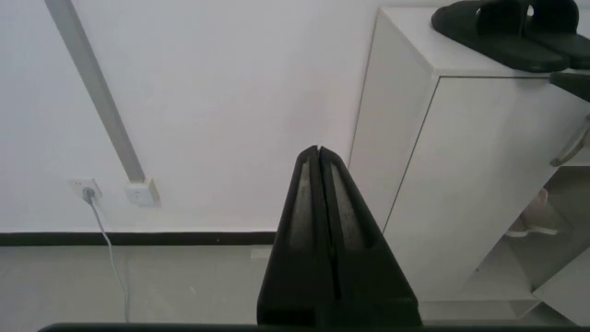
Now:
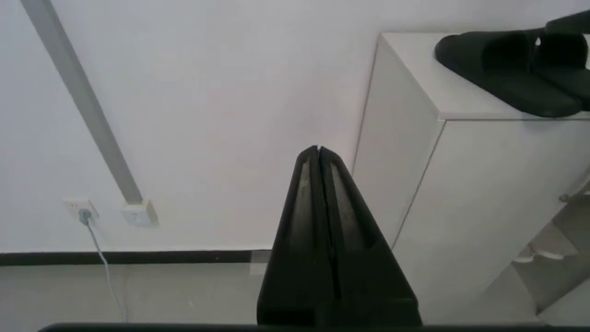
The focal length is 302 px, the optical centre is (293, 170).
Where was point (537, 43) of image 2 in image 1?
[530, 13]
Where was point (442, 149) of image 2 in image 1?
[437, 108]
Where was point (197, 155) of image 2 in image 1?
[200, 132]
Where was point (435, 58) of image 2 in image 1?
[431, 27]
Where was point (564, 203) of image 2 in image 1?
[555, 168]
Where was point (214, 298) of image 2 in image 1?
[215, 278]
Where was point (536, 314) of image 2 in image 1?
[531, 291]
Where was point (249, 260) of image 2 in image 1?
[251, 243]
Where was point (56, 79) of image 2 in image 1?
[63, 53]
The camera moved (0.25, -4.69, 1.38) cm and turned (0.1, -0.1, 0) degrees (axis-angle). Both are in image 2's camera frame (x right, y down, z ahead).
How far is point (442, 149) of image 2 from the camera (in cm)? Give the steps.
Match in image 1: (437, 108)
Lens distortion: small
With the camera's turn undone = (437, 108) rotated by (-0.1, 0.1, 0) degrees = (438, 108)
Disparity in y = 108 - 149 = -41 px
Pixels from centre = 108 - 170 = -62 px
Depth = (focal length * move down - pixels from centre * move ahead) / disparity = (302 * (-4.69) - (-62) * 1.38) / (-41) = (-1416.38 - (-85.56)) / (-41) = -1330.82 / (-41) = 32.5 cm
